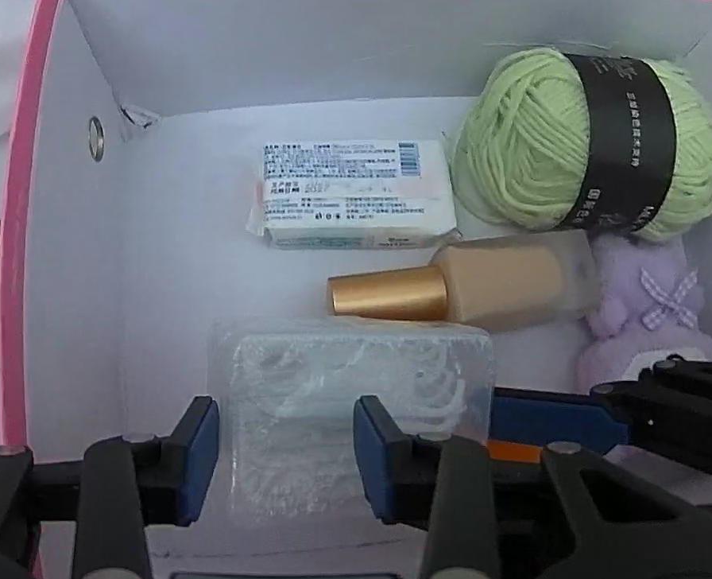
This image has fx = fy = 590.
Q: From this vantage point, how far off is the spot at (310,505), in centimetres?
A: 15.4 centimetres.
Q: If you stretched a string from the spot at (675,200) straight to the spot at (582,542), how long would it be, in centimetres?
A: 19.5 centimetres.
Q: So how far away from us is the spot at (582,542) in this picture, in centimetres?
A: 6.7 centimetres.
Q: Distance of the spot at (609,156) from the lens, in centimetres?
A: 20.5 centimetres.
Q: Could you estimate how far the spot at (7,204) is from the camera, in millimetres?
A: 136 millimetres.
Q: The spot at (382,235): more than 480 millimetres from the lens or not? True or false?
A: False.
